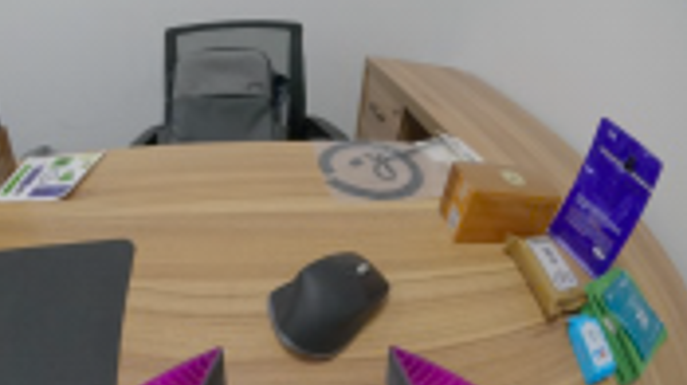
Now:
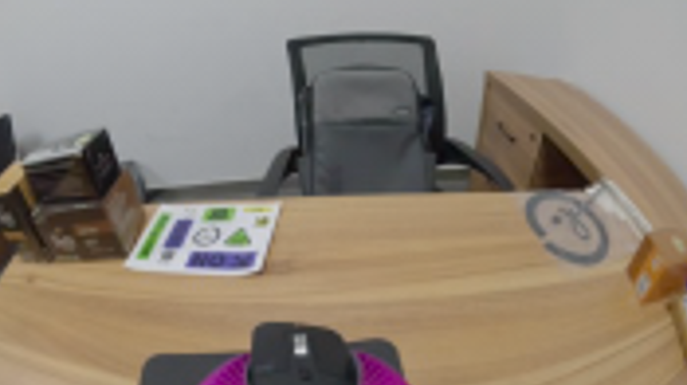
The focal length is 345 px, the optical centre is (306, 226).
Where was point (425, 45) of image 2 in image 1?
[292, 29]
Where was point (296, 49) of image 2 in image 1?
[172, 36]
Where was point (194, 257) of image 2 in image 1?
[34, 190]
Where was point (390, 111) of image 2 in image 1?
[243, 87]
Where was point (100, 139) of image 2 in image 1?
out of view
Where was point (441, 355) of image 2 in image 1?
[169, 255]
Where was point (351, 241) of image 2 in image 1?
[141, 175]
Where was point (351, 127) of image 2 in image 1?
[205, 102]
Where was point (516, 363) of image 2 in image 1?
[242, 269]
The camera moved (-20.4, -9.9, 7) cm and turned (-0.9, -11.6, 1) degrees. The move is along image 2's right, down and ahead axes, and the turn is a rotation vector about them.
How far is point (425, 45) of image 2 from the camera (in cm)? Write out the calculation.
In image 1: (292, 29)
Lens distortion: too large to triangulate
Estimated depth ≈ 83.7 cm
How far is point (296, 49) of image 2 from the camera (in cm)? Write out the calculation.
In image 1: (172, 36)
Lens distortion: too large to triangulate
Estimated depth ≈ 84.8 cm
